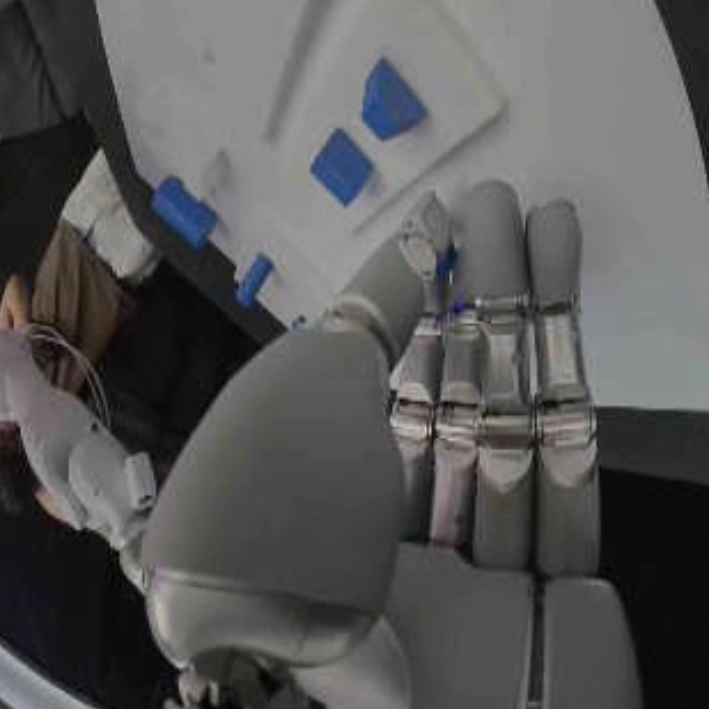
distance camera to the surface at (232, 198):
23.0cm
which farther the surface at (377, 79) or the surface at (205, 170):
the surface at (205, 170)
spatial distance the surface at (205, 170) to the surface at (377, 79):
16.5cm
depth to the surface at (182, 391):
106.0cm
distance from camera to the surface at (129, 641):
94.9cm
